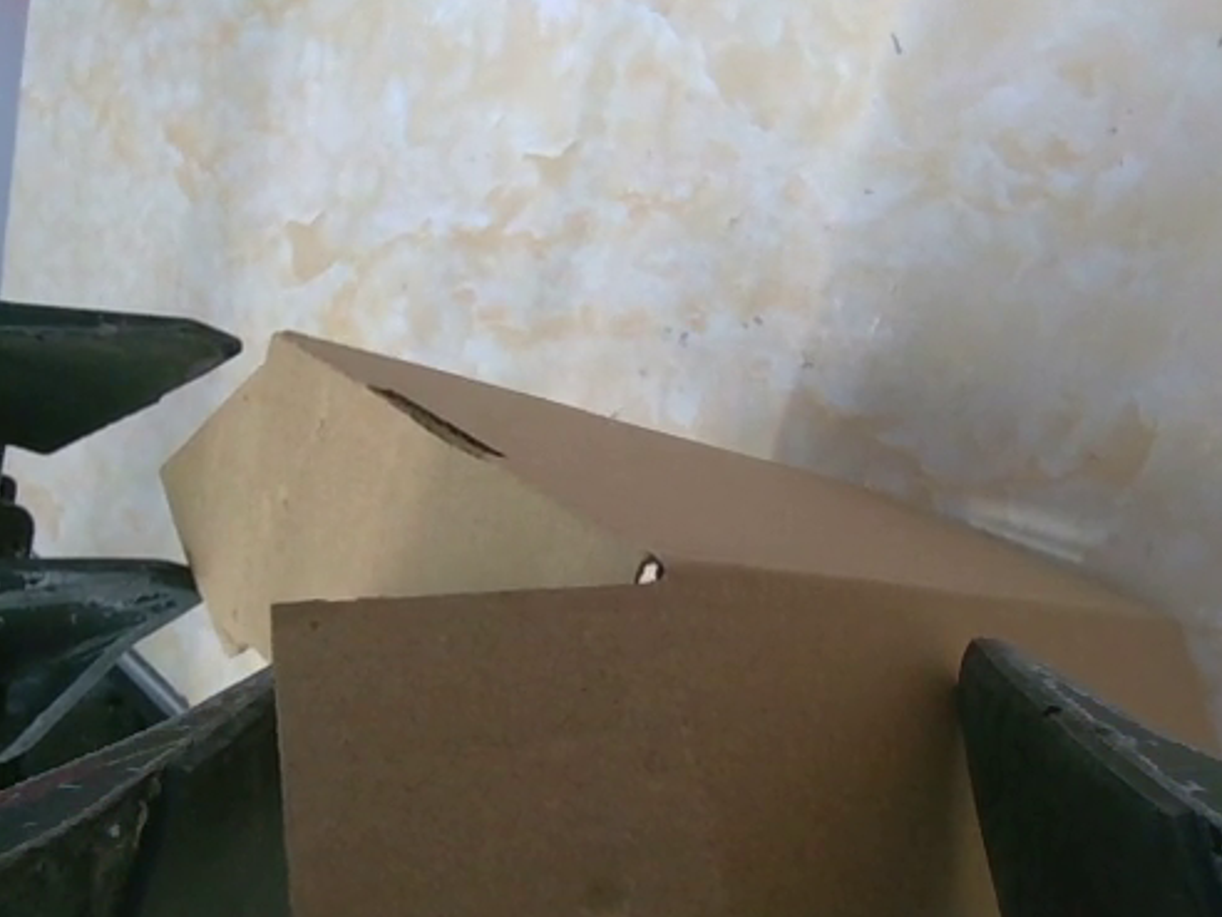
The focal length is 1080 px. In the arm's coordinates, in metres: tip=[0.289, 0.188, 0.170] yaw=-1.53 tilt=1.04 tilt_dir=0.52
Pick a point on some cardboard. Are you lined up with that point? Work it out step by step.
Cardboard: at (617, 639)
Going straight down, the gripper lands at: (1046, 595)
Gap right in the picture ≈ 0.022 m, after correcting for the viewing angle (in raw pixels, the point is left of the landing spot)
Gap up in the picture ≈ 0.007 m, after correcting for the viewing angle (in raw pixels, the point is below the landing spot)
Picture right, in the arm's axes = (cos(yaw), sin(yaw)) = (cos(-1.53), sin(-1.53)) = (0.041, -0.999)
Picture up, in the arm's axes = (-sin(yaw), cos(yaw)) = (0.999, 0.041)
Move = gap right × picture right + gap up × picture up = 0.022 × (0.041, -0.999) + 0.007 × (0.999, 0.041) = (0.008, -0.022) m
Target = tip + move = (0.289, 0.188) + (0.008, -0.022) = (0.297, 0.166) m
Length of the move = √(0.008² + (-0.022)²) = 0.023 m
Lined up (within 0.02 m)? 0.023 ≥ 0.02, so no
